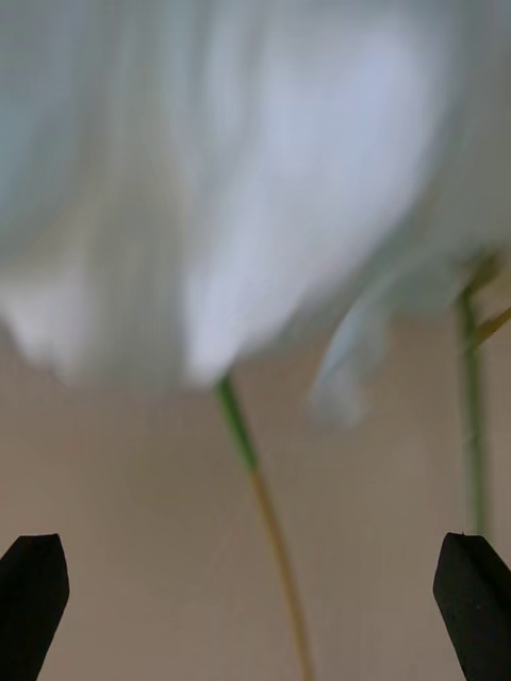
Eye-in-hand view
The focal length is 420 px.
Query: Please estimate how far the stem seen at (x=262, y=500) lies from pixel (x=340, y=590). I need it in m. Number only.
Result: 0.060
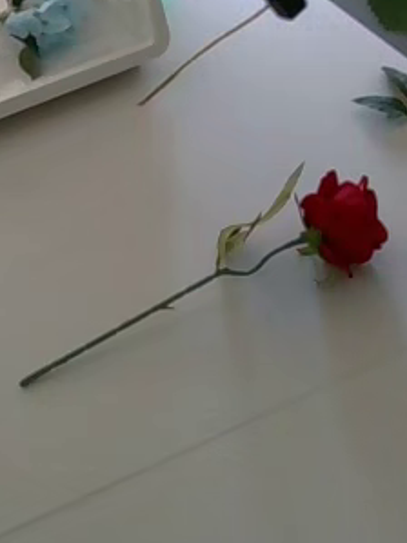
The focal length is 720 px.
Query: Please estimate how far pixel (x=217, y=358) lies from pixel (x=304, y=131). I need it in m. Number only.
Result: 0.300
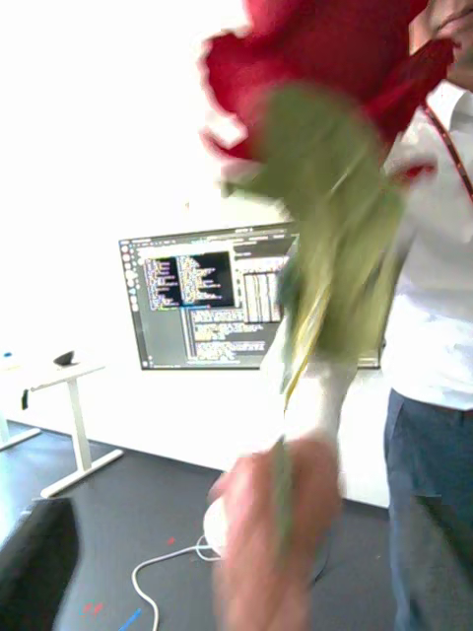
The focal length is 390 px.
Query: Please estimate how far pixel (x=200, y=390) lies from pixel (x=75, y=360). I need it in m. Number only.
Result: 1.062
